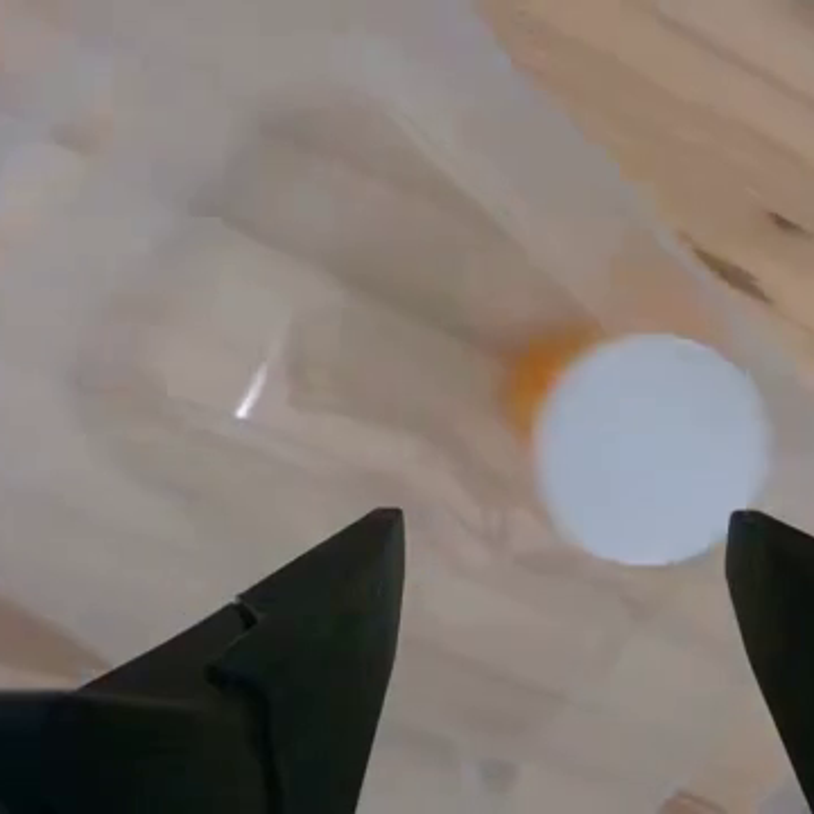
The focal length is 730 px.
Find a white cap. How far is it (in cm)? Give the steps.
Position in the image: (654, 437)
Edge pixels: (534, 449), (769, 449)
Span in pixels = 769 - 534 = 235 px
Actual span ~ 4.6 cm
Depth = focal length * actual span / span in pixels = 730 * 4.6 / 235 = 14.3 cm
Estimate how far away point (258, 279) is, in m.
0.194
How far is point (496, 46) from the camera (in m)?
0.188
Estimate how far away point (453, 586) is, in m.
0.217
